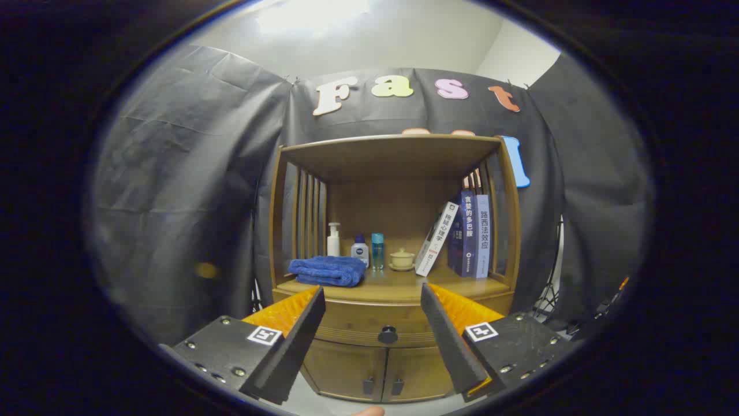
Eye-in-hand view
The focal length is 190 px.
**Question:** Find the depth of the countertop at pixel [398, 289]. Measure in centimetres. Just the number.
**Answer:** 41.2

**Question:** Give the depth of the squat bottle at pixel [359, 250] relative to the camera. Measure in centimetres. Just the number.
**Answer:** 65.2

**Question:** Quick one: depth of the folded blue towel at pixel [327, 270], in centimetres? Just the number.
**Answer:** 42.2

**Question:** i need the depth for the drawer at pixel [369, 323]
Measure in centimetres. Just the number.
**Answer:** 32.0

